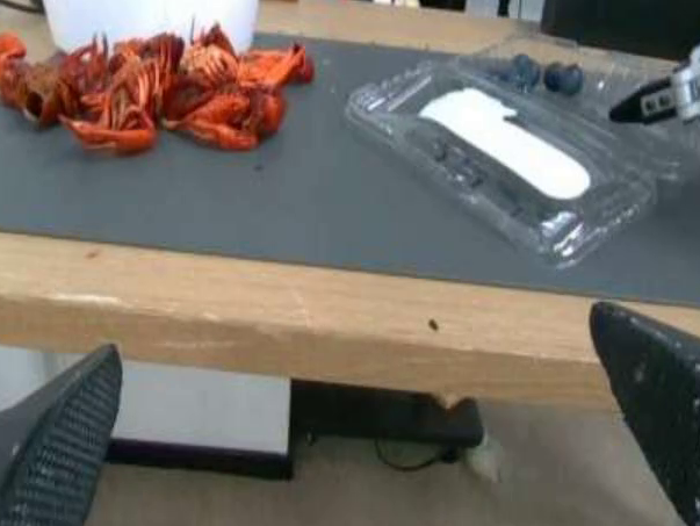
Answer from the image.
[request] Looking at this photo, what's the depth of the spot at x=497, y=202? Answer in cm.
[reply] That's 35.2 centimeters.
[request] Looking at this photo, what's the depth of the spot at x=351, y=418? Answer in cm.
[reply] That's 131.5 centimeters.
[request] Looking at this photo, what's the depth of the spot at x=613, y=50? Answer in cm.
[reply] That's 78.8 centimeters.
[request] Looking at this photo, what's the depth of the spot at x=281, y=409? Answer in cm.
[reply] That's 118.6 centimeters.
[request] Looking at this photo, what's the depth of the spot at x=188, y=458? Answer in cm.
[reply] That's 121.7 centimeters.
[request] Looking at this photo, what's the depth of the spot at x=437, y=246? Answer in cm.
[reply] That's 32.2 centimeters.
